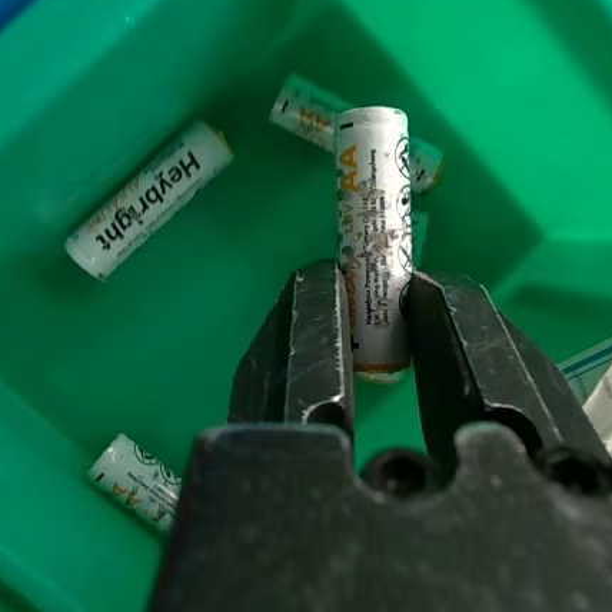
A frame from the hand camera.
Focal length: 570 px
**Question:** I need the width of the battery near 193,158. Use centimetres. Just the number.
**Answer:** 1.4

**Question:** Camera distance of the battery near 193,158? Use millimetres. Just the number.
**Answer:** 156

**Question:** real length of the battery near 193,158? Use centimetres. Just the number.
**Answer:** 5.2

